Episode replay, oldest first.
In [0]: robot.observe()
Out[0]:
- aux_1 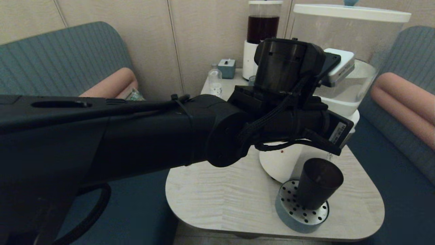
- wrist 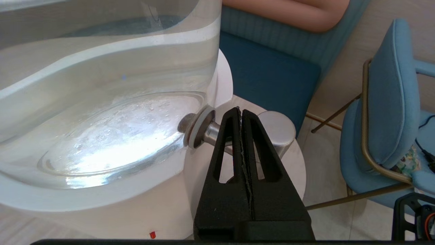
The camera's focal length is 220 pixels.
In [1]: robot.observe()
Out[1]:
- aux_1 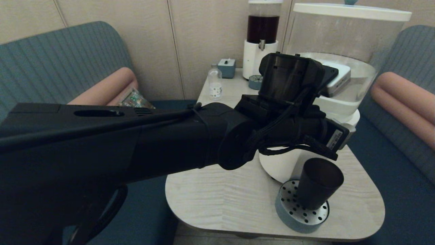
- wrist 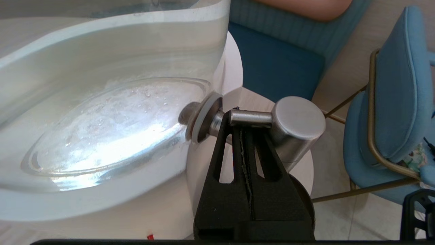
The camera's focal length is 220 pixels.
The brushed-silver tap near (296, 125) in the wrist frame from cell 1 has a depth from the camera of 4 inches.
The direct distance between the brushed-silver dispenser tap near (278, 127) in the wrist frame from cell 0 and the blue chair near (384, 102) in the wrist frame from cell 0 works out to 25 inches.
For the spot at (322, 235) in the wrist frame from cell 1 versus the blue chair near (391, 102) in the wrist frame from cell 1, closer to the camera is the blue chair near (391, 102) in the wrist frame from cell 1.
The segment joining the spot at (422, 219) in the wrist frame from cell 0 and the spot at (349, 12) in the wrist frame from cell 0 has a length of 31 inches.
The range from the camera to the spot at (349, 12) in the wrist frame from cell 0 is 34 inches.
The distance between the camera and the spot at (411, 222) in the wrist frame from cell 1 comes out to 15 inches.
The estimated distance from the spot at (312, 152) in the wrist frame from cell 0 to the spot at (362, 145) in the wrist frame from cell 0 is 25 inches.
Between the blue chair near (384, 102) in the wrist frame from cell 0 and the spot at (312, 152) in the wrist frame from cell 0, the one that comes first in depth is the blue chair near (384, 102) in the wrist frame from cell 0.
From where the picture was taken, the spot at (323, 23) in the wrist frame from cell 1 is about 36 inches away.
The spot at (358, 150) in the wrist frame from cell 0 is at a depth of 31 inches.
